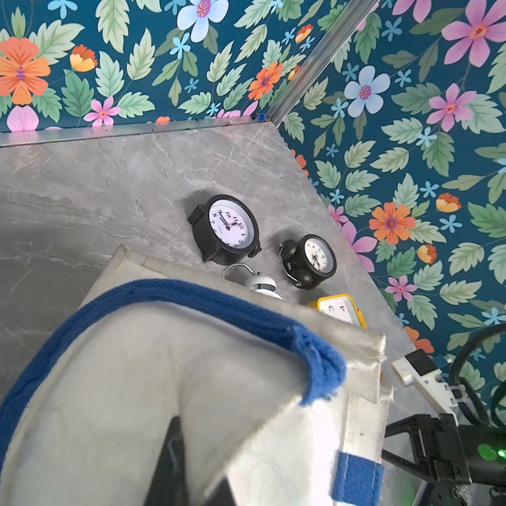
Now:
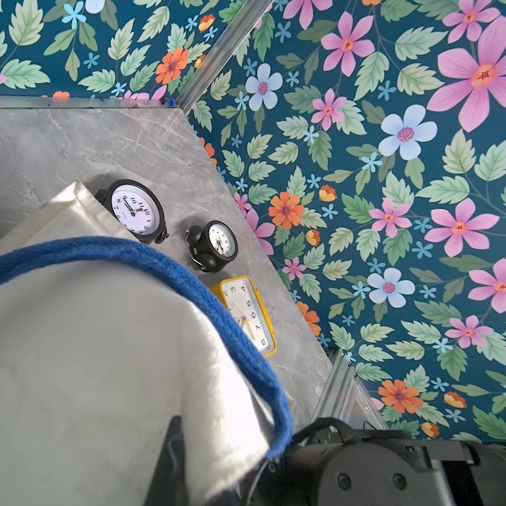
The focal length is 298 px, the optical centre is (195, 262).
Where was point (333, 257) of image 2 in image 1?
[455, 277]
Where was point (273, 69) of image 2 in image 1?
[379, 71]
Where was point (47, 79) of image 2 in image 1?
[152, 106]
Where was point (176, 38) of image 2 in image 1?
[271, 54]
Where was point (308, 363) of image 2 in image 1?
[420, 400]
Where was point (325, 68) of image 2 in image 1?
[447, 61]
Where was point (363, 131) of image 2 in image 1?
[500, 128]
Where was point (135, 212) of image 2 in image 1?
[230, 226]
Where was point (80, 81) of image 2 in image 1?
[180, 106]
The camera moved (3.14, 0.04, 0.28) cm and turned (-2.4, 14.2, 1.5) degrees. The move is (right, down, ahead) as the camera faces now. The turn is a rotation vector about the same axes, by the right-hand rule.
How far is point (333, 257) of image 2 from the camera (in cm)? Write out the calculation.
Same point in image 1: (455, 277)
Lens distortion: small
Without the rotation = (455, 277) rotated by (2.4, -14.2, -1.5) degrees = (346, 258)
Shift in x = 346 - 333 = 13 px
Pixels from centre = 346 - 195 = 151 px
Depth = (focal length × move right - pixels from centre × move ahead) / shift = (298 × 3.14 - 151 × 0.28) / 13 = (935.72 - 42.28) / 13 = 893.44 / 13 = 68.7 cm
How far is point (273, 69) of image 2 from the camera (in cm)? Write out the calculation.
Same point in image 1: (379, 71)
Lens distortion: small, but non-square pixels can throw off triangulation
Estimated depth ≈ 63.2 cm
